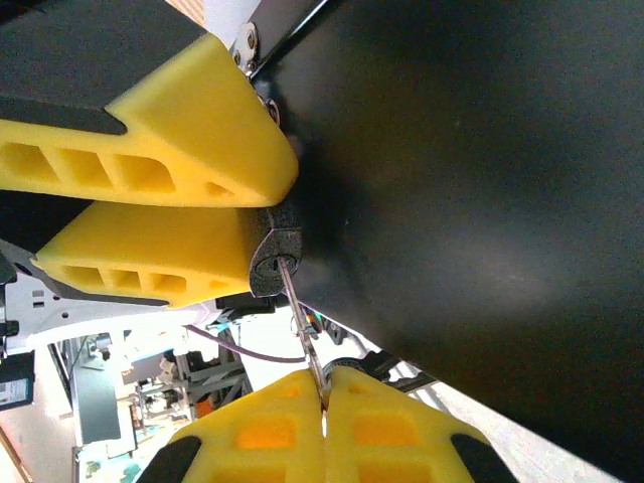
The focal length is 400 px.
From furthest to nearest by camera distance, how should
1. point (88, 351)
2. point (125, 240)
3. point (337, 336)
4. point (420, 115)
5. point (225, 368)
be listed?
point (225, 368) > point (88, 351) > point (337, 336) > point (125, 240) > point (420, 115)

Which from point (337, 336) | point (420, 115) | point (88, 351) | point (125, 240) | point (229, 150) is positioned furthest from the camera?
point (88, 351)

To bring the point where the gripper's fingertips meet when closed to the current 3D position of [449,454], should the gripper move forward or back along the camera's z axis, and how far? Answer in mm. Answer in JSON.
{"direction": "back", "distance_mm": 35}

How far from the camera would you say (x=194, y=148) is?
7.8cm

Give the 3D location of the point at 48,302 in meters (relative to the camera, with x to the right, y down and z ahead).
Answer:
(-0.240, 0.053, 0.350)

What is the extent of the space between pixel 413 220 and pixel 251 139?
1.66 inches

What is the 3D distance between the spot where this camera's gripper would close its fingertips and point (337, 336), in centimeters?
41.2

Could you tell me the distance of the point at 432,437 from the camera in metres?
0.062

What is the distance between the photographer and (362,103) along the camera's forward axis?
2.90 inches

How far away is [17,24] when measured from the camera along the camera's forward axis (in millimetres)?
77

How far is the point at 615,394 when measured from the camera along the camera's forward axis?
0.043 meters

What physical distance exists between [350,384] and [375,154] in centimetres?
4.7

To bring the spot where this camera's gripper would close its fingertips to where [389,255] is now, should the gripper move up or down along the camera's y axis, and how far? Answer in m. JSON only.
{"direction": "up", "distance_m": 0.033}

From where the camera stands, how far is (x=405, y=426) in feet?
0.229

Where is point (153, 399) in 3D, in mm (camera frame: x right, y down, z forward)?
(-1462, 1403, 3504)

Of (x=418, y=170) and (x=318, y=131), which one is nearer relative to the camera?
(x=418, y=170)

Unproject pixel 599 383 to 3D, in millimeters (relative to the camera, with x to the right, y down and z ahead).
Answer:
(32, 16, 44)

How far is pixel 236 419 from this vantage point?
0.228 feet

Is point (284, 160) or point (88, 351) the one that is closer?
point (284, 160)

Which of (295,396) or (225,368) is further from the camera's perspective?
(225,368)

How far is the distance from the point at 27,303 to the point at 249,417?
36.2cm

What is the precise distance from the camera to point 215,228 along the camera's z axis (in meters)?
0.118

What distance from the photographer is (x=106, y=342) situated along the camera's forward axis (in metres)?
0.996

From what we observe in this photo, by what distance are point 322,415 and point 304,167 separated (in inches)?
2.27

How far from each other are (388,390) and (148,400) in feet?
13.120

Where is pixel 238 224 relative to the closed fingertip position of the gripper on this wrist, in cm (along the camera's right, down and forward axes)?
(-2.5, -4.1, 2.8)

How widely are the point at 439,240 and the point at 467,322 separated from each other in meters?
0.013
